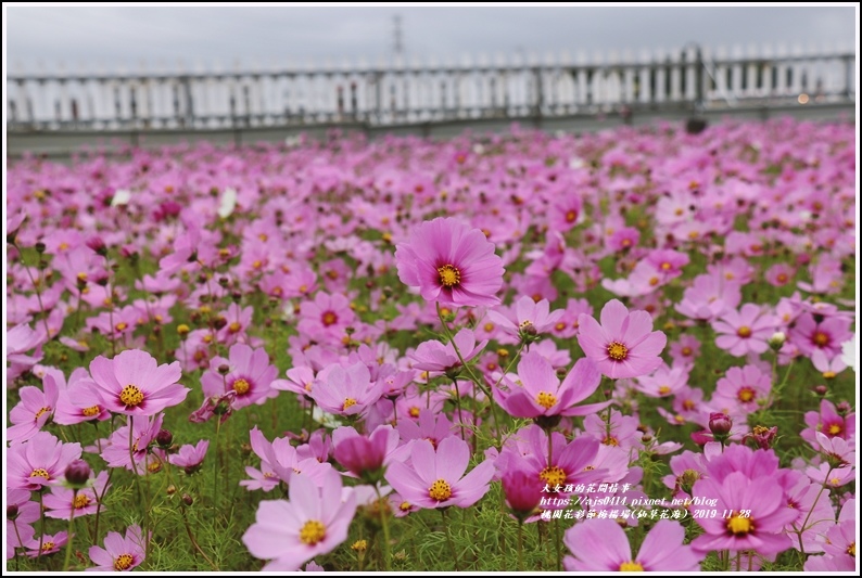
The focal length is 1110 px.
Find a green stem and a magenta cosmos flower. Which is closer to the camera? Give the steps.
Green stem: at (471, 374), depth ≈ 70.7 cm
Magenta cosmos flower: at (618, 550), depth ≈ 63.7 cm
Depths: 63.7 < 70.7
Answer: magenta cosmos flower
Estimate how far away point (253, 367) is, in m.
0.919
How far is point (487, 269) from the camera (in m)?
0.742
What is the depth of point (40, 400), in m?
0.827
